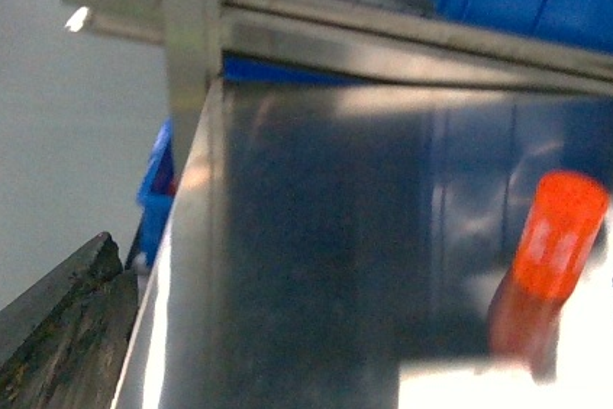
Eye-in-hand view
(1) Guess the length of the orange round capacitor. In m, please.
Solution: 0.096
